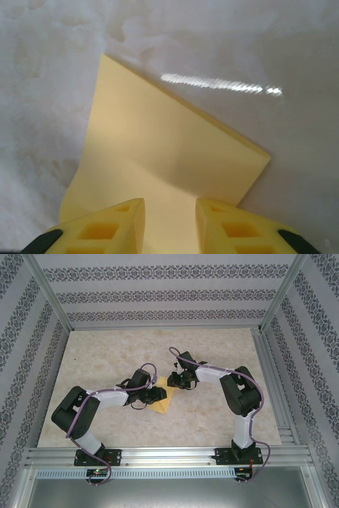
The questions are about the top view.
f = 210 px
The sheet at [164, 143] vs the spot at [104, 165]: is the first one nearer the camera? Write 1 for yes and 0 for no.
1
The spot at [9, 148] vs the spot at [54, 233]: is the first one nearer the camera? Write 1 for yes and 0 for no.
0
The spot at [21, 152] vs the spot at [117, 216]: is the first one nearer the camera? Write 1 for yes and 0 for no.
0
